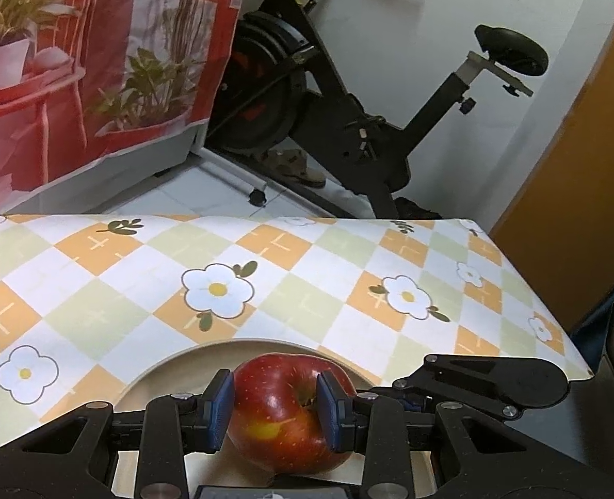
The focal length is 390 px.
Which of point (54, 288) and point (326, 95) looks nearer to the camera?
point (54, 288)

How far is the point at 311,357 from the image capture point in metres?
0.170

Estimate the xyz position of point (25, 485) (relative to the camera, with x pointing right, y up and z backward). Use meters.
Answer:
(-0.050, -0.041, -0.046)

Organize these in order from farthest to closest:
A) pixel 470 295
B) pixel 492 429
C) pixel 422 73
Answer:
pixel 422 73
pixel 470 295
pixel 492 429

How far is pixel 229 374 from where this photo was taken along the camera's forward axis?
0.137 meters

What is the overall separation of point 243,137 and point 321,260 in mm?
1018

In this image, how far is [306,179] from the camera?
4.593 feet

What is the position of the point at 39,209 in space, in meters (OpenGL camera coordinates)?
(-0.602, 0.108, -0.725)

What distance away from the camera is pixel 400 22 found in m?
1.129

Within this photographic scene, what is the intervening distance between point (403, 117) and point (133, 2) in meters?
0.948

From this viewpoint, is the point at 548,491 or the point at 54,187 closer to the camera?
the point at 548,491

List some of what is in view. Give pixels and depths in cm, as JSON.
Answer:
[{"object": "red apple", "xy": [290, 416], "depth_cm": 14.2}, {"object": "orange panel", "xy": [592, 145], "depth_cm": 58.7}, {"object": "printed red backdrop", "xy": [23, 68], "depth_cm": 49.6}, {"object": "exercise bike", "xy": [333, 94], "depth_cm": 107.9}, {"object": "table", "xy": [75, 291], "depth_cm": 24.1}, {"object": "beige plate", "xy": [174, 370], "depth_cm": 20.0}]

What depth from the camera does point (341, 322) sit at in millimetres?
308

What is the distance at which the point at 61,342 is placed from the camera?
0.208 metres

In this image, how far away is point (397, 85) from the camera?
123.6 centimetres

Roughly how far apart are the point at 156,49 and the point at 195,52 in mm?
144

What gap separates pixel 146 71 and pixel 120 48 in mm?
116

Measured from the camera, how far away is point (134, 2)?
641mm
